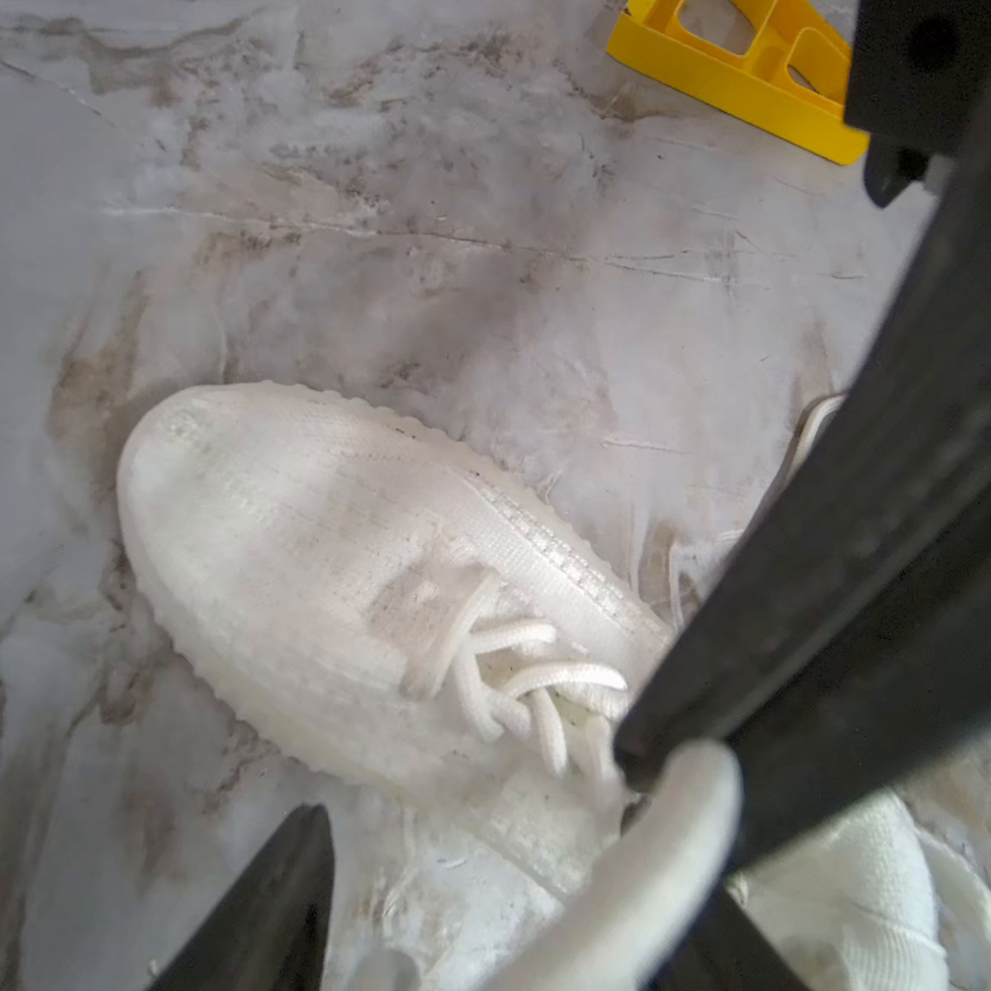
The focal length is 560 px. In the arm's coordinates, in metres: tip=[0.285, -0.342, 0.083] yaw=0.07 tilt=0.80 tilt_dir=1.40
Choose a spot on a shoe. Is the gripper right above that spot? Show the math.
Shoe: pixel (378, 596)
Spot straight below the gripper: (418, 778)
Offset right in the picture ~ -0.017 m
Offset up in the picture ~ 0.040 m
Picture right, in the arm's axes = (cos(yaw), sin(yaw)) = (cos(0.07), sin(0.07)) = (0.998, 0.070)
Picture up, in the arm's axes = (-sin(yaw), cos(yaw)) = (-0.070, 0.998)
Move = offset right * picture right + offset up * picture up = -0.017 * (0.998, 0.070) + 0.040 * (-0.070, 0.998) = (-0.020, 0.039) m
Goal = tip + move = (0.285, -0.342) + (-0.020, 0.039) = (0.265, -0.303) m
Length of the move = sqrt((-0.020)**2 + 0.039**2) = 0.044 m
Lined up (within 0.02 m)? 0.044 >= 0.02, so no
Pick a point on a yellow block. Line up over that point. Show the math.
Yellow block: pixel (746, 84)
Spot straight below the gripper: (418, 778)
Offset right in the picture ~ 0.131 m
Offset up in the picture ~ 0.257 m
Picture right, in the arm's axes = (cos(yaw), sin(yaw)) = (cos(0.07), sin(0.07)) = (0.998, 0.070)
Picture up, in the arm's axes = (-sin(yaw), cos(yaw)) = (-0.070, 0.998)
Move = offset right * picture right + offset up * picture up = 0.131 * (0.998, 0.070) + 0.257 * (-0.070, 0.998) = (0.113, 0.266) m
Goal = tip + move = (0.285, -0.342) + (0.113, 0.266) = (0.398, -0.076) m
Length of the move = sqrt(0.113**2 + 0.266**2) = 0.289 m
Lined up to begin with (within 0.02 m)? 0.289 >= 0.02, so no
